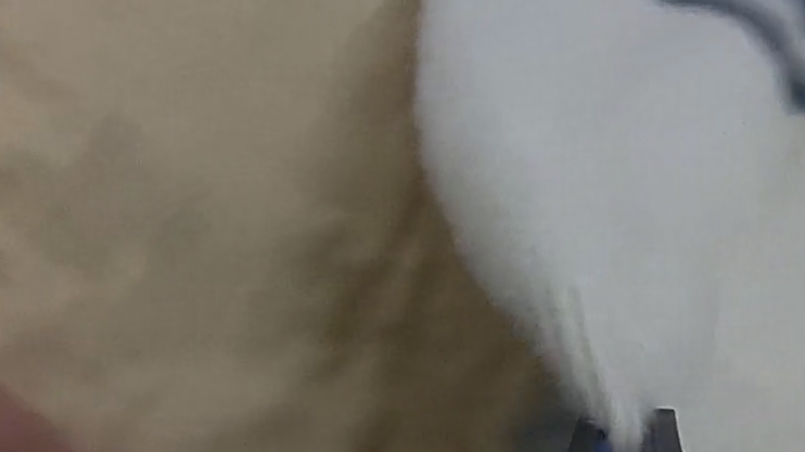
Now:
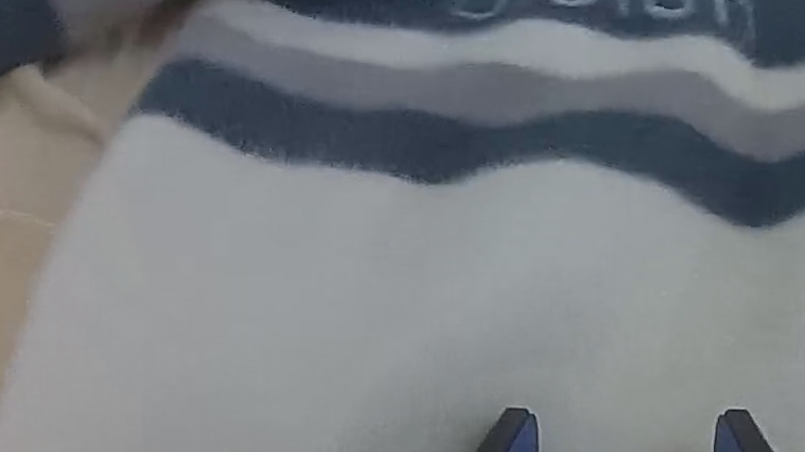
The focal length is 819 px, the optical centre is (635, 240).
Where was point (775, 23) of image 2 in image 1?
out of view
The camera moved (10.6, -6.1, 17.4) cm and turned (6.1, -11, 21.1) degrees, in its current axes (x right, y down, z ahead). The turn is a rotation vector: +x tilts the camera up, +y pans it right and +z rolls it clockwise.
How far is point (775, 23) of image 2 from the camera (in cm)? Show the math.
In image 1: out of view, so can't triangulate
Depth ~ 33.4 cm
